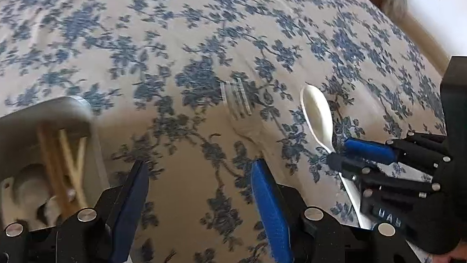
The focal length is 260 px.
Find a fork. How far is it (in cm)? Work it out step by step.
Position in the image: (246, 123)
Endpoints: (238, 135), (263, 122)
Apparent span = √((263 - 238)² + (135 - 122)²) = 28 px
True span ≈ 2.8 cm
Depth = focal length × true span / apparent span = 260 × 2.8 / 28 = 26.0 cm
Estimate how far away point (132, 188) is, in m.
0.095
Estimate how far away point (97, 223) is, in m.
0.072
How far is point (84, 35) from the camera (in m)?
0.314
